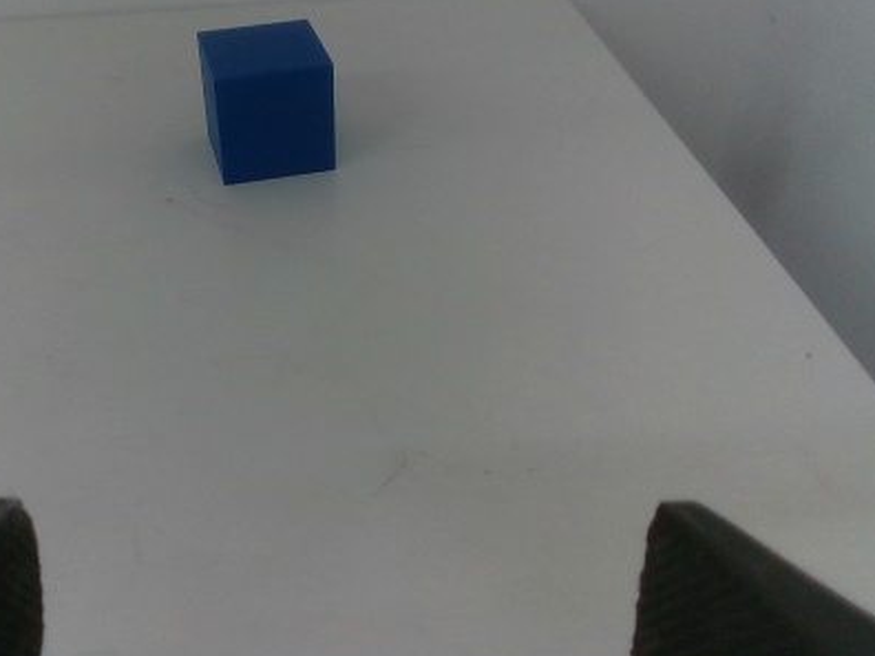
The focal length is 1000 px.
How wide is the blue cube at (270, 100) where the fingers would close on it? approx. 5.5 cm
What is the distance between the camera and the blue cube at (270, 100)? approx. 42.5 cm
